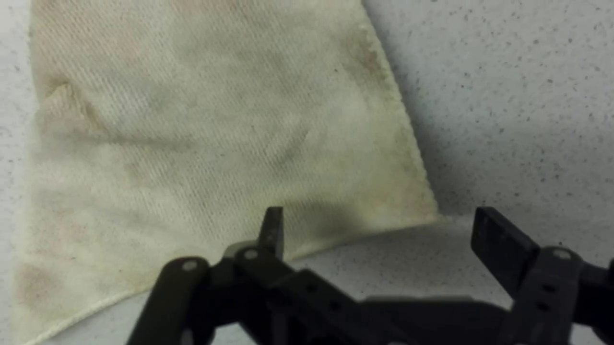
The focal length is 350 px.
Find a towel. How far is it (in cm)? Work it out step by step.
Pixel: (216, 120)
Opposite edges: (23, 175), (388, 64)
Span in the image = √((388 - 23)² + (175 - 64)²) = 382 px
True span ≈ 20.1 cm
Depth = focal length · true span / span in the image = 350 · 20.1 / 382 = 18.4 cm
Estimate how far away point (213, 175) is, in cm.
18.8
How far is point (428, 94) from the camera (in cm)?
17.0
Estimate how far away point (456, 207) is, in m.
0.19
